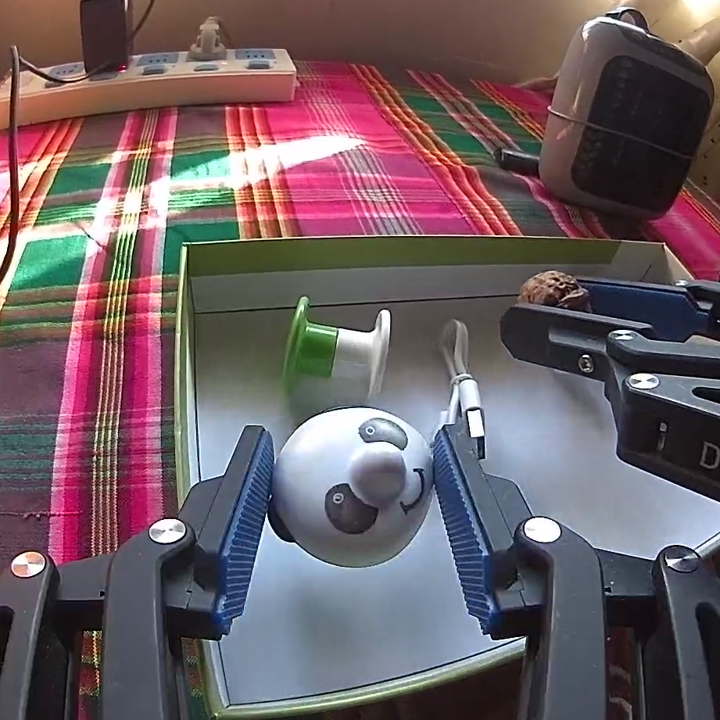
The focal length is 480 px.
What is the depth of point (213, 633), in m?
0.064
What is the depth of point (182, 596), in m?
0.065
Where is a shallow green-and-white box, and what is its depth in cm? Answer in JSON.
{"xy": [322, 637], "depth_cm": 11.1}
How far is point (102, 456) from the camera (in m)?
0.139
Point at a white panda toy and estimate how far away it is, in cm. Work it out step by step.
Position in the image: (352, 478)
Edges: (281, 449), (423, 520)
Size in the image = sqrt((423 - 281)**2 + (520 - 449)**2) = 159 px
Real size ~ 3.9 cm
Depth = focal length * real size / size in the image = 480 * 3.9 / 159 = 11.8 cm
